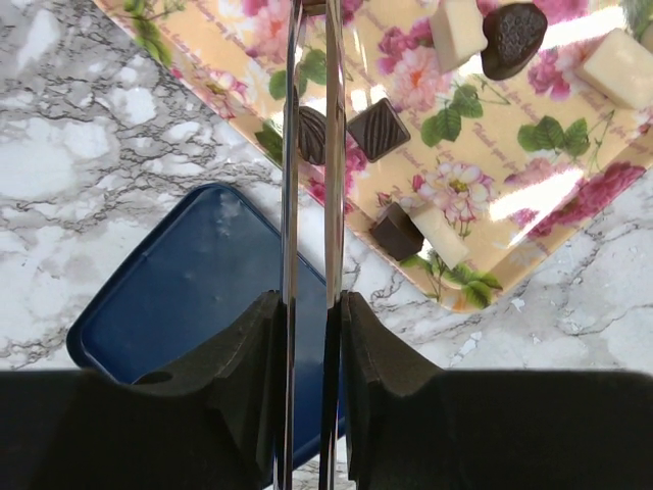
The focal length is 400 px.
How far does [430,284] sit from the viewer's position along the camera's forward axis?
0.237 meters

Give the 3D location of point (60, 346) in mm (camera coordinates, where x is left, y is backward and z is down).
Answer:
(210, -308, 75)

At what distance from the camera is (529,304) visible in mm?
242

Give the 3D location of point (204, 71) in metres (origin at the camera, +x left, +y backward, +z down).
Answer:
(0.073, -0.230, -0.103)

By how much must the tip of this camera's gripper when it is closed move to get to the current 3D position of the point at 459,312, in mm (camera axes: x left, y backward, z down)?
(-82, -83, 18)

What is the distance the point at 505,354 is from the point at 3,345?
0.379 meters

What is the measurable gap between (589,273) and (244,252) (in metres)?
0.209

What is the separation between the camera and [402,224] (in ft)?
0.718

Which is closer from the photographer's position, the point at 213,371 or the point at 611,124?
the point at 213,371

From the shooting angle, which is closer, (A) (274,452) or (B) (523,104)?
(A) (274,452)

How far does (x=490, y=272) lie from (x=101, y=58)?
0.876 feet

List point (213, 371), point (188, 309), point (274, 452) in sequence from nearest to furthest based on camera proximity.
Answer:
point (213, 371) < point (274, 452) < point (188, 309)

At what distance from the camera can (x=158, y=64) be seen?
0.236 metres

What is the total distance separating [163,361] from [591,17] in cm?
33.5

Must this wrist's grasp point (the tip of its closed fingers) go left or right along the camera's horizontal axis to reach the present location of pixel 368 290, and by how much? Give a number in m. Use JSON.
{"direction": "right", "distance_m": 0.032}

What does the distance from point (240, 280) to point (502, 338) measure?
0.173 meters

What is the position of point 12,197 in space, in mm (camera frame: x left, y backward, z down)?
(222, -277, -37)

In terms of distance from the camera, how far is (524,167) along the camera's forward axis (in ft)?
0.712

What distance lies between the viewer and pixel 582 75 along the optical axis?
194 millimetres

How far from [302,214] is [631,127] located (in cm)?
18.3

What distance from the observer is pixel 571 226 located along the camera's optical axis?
21.2cm

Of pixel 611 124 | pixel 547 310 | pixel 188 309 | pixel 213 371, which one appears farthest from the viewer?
pixel 188 309

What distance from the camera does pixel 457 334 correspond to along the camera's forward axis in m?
0.255

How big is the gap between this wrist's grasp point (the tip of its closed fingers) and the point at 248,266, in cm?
12.3

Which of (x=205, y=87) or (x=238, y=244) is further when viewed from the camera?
(x=238, y=244)

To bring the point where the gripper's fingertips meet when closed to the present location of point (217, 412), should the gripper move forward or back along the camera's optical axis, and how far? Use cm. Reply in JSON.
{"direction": "back", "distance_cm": 9.5}

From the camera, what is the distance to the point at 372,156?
0.214m
